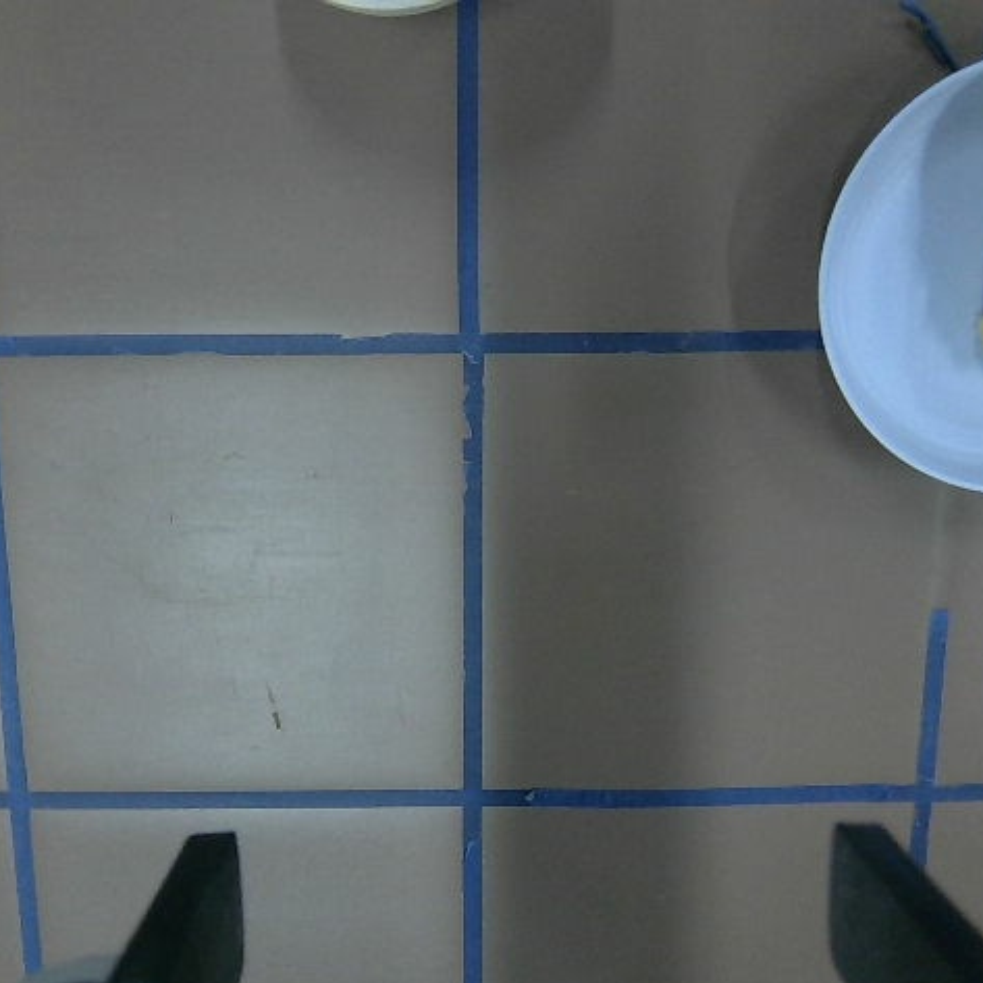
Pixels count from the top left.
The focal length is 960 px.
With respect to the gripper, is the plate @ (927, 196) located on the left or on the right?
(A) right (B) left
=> (A) right
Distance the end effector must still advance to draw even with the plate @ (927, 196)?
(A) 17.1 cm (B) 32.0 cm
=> (B) 32.0 cm
